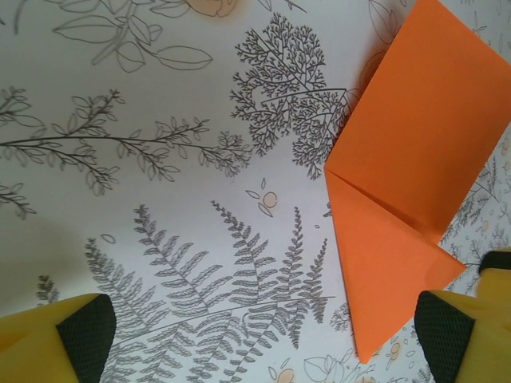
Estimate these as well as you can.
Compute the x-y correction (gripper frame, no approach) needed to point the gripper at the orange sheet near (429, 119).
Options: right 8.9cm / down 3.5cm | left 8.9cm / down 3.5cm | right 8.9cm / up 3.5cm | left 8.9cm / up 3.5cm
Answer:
right 8.9cm / up 3.5cm
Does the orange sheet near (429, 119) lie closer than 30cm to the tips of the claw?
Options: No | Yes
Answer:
Yes
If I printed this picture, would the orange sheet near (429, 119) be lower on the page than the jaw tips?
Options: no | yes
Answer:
no
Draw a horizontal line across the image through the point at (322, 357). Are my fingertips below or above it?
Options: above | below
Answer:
above
